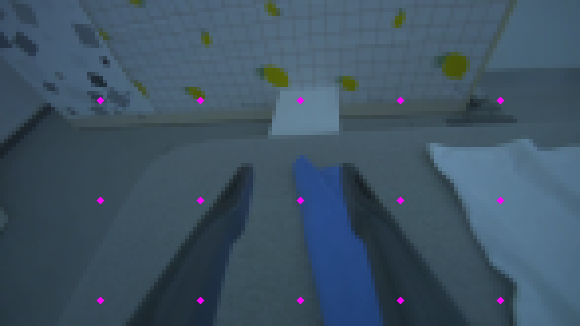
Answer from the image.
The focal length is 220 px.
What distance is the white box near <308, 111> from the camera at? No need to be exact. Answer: 76 centimeters.
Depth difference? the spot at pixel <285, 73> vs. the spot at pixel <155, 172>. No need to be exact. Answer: 42 centimeters.
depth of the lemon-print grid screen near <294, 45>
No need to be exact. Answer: 72 centimeters.
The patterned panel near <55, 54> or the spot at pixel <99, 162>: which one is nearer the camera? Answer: The patterned panel near <55, 54>.
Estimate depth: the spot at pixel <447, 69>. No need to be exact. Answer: 72 centimeters.
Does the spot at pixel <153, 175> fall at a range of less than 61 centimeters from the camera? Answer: Yep.
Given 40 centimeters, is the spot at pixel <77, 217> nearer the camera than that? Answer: Nope.
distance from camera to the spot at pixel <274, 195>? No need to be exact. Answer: 28 centimeters.
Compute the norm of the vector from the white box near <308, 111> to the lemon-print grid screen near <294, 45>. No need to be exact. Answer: 22 centimeters.
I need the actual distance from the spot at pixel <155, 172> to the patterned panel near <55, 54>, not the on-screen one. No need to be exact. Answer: 91 centimeters.
